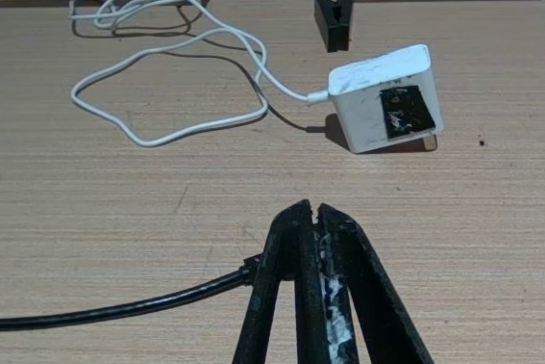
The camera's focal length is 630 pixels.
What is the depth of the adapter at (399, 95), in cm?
35.8
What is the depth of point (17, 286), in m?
0.32
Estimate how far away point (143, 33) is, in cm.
50.5
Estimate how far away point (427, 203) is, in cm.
36.3
